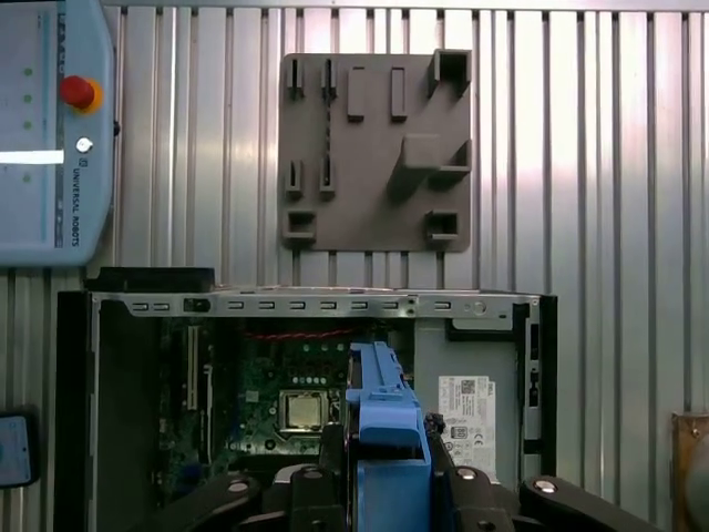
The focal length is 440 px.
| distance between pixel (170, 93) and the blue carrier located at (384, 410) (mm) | 473 |
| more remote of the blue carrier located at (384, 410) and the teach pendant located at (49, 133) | teach pendant |
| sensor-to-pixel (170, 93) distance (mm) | 485 |
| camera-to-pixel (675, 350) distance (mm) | 485 |
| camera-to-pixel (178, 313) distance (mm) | 311 |
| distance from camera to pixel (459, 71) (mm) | 472 |
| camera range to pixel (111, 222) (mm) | 480 |
